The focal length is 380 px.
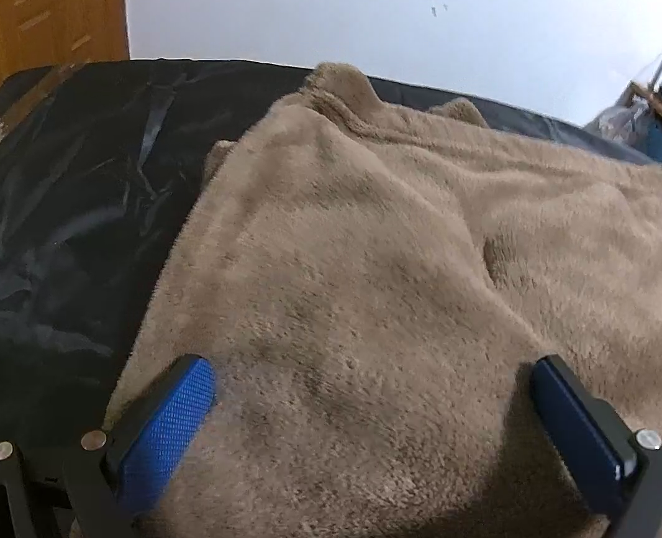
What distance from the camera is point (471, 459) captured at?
0.273 ft

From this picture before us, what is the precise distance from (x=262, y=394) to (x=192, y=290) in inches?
1.79

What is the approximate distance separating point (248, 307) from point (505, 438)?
85mm

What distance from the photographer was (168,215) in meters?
0.177

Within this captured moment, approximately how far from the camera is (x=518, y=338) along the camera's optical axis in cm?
10.3

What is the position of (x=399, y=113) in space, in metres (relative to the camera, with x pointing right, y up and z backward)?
(0.038, 0.089, -0.204)

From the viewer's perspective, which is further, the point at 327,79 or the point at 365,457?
the point at 327,79

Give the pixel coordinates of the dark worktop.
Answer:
(38, 228)

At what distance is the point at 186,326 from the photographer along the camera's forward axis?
11.7cm

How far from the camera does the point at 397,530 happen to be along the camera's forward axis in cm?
7.7

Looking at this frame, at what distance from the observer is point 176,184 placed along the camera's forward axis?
0.192 metres

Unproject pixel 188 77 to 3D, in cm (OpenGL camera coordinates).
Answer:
(-11.9, 15.1, -26.7)

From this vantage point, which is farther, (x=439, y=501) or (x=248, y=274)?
(x=248, y=274)

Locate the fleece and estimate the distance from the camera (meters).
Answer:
(441, 259), 0.120 meters

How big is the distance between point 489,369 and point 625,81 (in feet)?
5.875

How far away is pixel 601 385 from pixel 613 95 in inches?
69.44

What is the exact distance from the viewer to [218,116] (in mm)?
236

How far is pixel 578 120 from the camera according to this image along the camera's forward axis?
1.336 metres

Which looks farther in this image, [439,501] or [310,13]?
[310,13]
